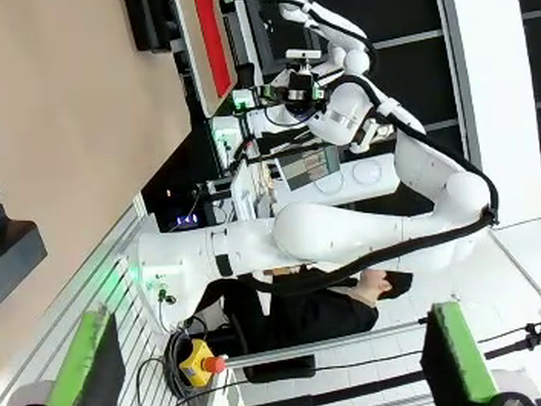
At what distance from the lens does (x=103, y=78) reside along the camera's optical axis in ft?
2.400

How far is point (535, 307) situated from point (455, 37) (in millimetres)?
2442

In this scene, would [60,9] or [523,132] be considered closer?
[60,9]

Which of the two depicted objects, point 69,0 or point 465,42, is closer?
point 69,0

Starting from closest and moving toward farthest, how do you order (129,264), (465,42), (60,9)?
1. (60,9)
2. (129,264)
3. (465,42)

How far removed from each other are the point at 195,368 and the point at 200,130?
109.8 centimetres

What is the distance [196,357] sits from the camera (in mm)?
1142

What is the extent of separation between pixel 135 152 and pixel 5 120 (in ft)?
1.177

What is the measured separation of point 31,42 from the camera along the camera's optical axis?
53.3 cm

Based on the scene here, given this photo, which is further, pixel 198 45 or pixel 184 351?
pixel 198 45

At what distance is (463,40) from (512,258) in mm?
1930

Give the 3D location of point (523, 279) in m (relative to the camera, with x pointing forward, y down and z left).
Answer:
(4.260, 0.660, -2.088)

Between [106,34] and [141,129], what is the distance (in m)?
0.163

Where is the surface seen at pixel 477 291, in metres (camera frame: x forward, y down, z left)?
(4.355, 0.754, -1.707)

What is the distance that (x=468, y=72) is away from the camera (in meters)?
4.648

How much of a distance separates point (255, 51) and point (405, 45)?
56.86 inches

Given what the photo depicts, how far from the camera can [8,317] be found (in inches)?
15.93

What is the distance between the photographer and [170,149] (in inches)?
39.64

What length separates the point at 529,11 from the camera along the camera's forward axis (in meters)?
4.584

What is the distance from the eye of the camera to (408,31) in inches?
189.39

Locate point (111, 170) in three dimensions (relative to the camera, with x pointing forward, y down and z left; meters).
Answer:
(0.698, -0.040, 0.206)

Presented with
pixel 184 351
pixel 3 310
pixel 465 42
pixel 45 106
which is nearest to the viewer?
pixel 3 310

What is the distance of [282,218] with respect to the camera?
3.441ft
